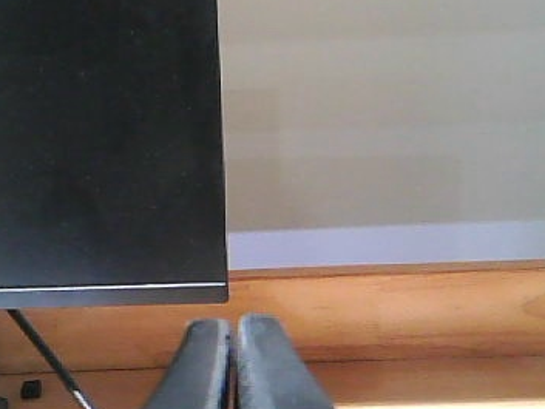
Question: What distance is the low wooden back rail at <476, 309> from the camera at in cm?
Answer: The low wooden back rail at <476, 309> sits about 66.1 centimeters away.

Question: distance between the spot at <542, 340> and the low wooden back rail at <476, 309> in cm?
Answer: Straight line: 6.7 centimeters.

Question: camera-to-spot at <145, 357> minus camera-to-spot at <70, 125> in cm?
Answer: The spot at <145, 357> sits 24.6 centimeters further back.

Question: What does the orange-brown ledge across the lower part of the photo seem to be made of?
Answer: Wood

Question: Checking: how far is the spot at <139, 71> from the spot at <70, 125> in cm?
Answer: Just about 4.9 centimeters.

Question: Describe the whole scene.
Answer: A large flat black panel with a shiny lower edge fills the upper left, and a plain pale grey surface takes up the upper right. Orange-brown wood runs across the lower part of the view, with a thin dark rod and a small black piece at the lower left. Two dark grey gripper fingers reach in from the bottom.

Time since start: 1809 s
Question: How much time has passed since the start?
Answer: 1809 s

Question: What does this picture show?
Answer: A close view from a gripper camera shows two dark grey fingers in front of a wooden ledge, with a flat black panel on the left and a pale grey surface behind.

